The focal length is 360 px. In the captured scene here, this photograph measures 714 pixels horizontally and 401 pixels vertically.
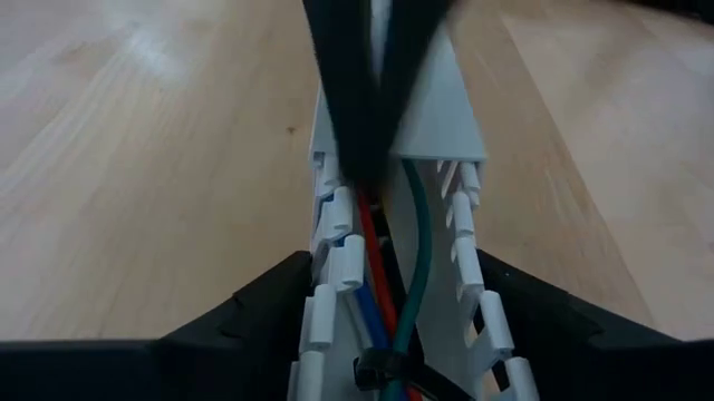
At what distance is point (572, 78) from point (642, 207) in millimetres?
110

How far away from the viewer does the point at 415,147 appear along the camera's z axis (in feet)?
0.331

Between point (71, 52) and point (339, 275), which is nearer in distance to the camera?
point (339, 275)

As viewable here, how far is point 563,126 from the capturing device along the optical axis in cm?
19.8

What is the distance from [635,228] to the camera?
0.153 meters

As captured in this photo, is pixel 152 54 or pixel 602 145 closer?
pixel 602 145

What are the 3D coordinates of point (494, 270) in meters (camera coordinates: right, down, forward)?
(0.034, 0.017, 0.090)

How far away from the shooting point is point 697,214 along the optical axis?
16.1 cm

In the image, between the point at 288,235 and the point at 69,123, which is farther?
the point at 69,123

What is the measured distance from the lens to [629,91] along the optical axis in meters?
0.227

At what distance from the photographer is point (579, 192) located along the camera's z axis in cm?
16.5

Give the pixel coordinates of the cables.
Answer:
[364,206]

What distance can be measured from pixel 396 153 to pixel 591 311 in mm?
58

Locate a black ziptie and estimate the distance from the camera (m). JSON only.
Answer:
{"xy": [379, 368], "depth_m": 0.089}

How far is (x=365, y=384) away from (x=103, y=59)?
0.741 ft

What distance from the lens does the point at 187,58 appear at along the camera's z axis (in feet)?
0.695

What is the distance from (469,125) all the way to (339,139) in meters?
0.044

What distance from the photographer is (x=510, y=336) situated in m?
0.080

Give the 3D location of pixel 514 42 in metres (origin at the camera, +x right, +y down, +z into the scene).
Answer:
(0.113, -0.117, 0.260)
